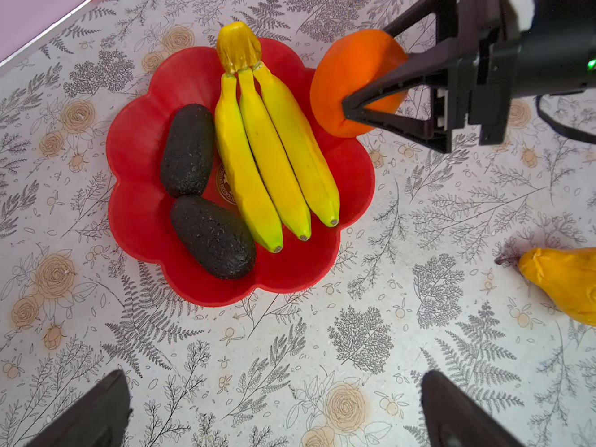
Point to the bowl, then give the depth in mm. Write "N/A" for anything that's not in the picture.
x=139, y=193, 295 millimetres
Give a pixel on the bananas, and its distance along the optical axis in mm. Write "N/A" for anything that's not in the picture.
x=269, y=155, 291 millimetres
